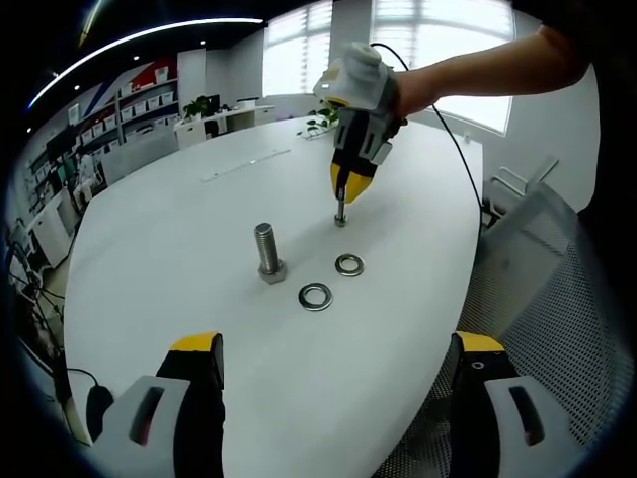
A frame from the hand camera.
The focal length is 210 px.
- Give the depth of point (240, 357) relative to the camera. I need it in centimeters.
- Approximately 16.6 centimeters.
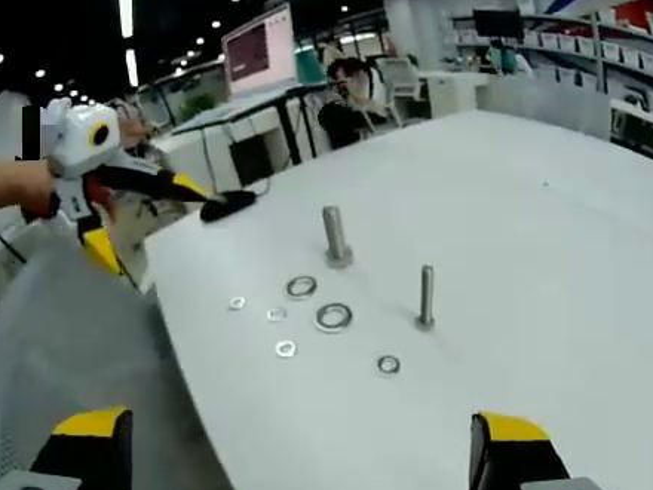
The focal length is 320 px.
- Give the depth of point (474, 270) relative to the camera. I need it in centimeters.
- Approximately 30.4 centimeters.
